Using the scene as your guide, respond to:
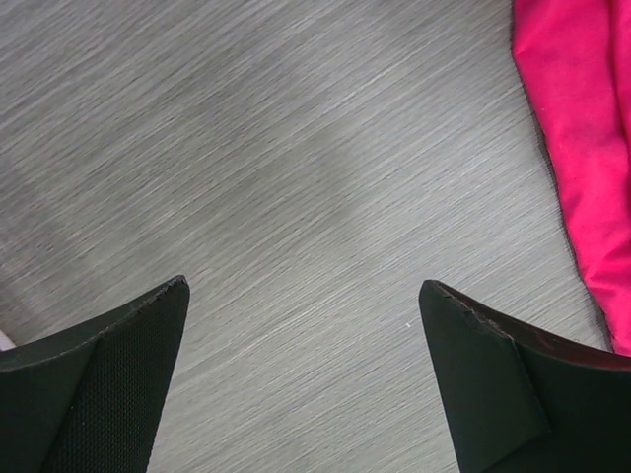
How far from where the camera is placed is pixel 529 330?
93mm

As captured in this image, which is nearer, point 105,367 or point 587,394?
point 587,394

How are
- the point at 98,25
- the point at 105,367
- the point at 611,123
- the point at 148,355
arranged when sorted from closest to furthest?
the point at 105,367 → the point at 148,355 → the point at 98,25 → the point at 611,123

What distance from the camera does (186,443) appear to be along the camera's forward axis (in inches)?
11.28

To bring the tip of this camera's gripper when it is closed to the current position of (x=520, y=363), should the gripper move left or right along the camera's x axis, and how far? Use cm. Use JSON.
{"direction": "right", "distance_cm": 4.7}

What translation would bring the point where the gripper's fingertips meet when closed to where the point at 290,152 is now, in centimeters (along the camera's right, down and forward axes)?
(-1.3, -7.1, 8.9)

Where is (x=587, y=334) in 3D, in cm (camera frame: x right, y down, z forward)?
(20.7, 7.3, 29.3)

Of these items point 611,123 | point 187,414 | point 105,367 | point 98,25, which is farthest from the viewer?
point 187,414

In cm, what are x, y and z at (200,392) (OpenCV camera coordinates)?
(-8.3, 11.0, 27.6)

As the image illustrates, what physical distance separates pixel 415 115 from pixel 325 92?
5.7 cm

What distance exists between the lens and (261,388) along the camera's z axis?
27.9cm

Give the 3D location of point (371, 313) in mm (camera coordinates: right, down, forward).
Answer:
(38, 53, 272)

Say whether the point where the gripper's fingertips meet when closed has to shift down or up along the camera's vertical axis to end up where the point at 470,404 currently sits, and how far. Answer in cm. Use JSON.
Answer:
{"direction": "down", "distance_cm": 2.7}

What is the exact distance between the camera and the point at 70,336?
0.089 metres

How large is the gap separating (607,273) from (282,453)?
274 mm

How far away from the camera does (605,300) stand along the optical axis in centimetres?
27.4

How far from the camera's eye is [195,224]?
244 mm

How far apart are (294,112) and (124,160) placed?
4.15 inches

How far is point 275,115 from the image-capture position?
0.231 m

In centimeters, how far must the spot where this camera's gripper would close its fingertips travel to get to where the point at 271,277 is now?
11.2

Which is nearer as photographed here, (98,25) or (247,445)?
(98,25)

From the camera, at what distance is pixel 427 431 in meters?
0.303

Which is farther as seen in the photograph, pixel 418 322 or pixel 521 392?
pixel 418 322

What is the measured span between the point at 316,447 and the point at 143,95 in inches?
10.85

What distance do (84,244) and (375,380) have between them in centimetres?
22.0

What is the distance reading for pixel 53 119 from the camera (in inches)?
8.69

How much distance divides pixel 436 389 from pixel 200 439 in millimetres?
181
